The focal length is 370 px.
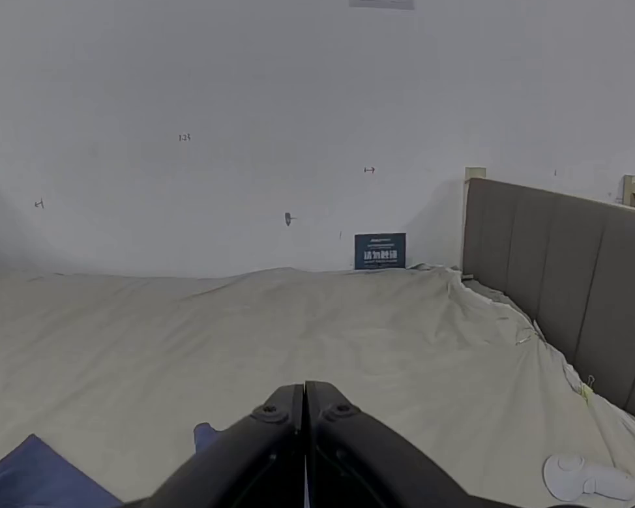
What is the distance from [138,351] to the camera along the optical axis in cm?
69.6

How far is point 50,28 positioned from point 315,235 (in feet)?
4.256

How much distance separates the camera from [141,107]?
1.096 metres

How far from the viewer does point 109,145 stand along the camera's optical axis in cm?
112.3

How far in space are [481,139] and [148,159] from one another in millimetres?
1152

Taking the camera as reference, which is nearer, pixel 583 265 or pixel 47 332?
pixel 583 265

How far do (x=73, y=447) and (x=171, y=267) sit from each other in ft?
2.852

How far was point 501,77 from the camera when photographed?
3.646 ft

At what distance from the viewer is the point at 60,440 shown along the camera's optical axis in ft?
1.396

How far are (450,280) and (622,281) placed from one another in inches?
21.23

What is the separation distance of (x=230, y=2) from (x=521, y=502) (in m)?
1.420

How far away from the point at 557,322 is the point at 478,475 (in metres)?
0.387

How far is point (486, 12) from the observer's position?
1044 millimetres

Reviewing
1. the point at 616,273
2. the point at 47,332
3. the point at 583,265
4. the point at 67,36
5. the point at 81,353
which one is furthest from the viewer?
the point at 67,36

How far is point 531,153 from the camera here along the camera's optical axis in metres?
1.188

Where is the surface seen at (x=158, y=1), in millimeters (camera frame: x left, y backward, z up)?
(548, -997, 857)

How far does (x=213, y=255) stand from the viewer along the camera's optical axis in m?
1.237

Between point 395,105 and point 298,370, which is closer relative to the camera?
point 298,370

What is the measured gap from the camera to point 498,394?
525 mm

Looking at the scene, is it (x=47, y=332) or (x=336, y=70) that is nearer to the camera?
(x=47, y=332)

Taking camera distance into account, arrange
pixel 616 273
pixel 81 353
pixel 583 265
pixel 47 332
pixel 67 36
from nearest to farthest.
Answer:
pixel 616 273, pixel 583 265, pixel 81 353, pixel 47 332, pixel 67 36

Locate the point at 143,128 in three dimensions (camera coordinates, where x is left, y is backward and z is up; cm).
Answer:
(58.9, -111.6, 41.6)

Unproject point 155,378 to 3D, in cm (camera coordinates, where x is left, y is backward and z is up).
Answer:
(29.1, -61.0, -22.9)
